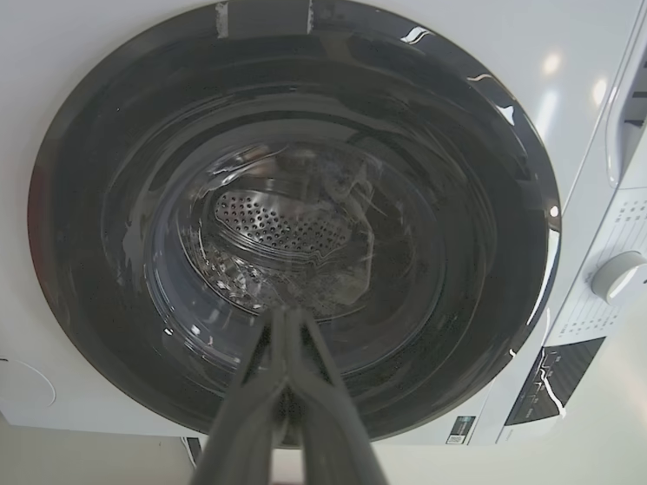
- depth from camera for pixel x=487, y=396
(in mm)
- about 575 millimeters
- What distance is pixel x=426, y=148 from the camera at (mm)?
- about 369 millimeters
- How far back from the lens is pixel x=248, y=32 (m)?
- about 0.305 meters
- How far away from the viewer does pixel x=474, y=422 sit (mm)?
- about 605 millimeters
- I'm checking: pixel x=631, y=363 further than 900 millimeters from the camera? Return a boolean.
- false
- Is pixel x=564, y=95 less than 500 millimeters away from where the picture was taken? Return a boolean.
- true
